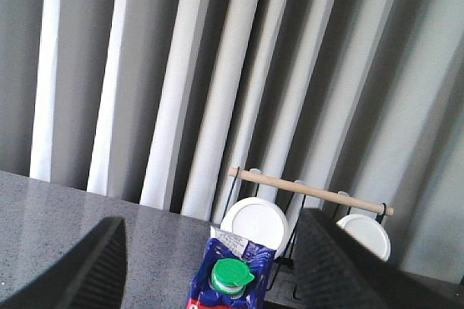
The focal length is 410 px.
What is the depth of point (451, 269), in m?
0.81
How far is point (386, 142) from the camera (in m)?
0.74
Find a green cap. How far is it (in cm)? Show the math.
Position in the image: (230, 274)
Endpoints: (215, 263), (244, 288)
Apparent size = sqrt((244 - 215)^2 + (288 - 263)^2) = 38 px
Physical size ≈ 3.2 cm
Distance from the camera = focal length * physical size / apparent size = 410 * 3.2 / 38 = 34.5 cm
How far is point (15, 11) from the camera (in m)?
0.74
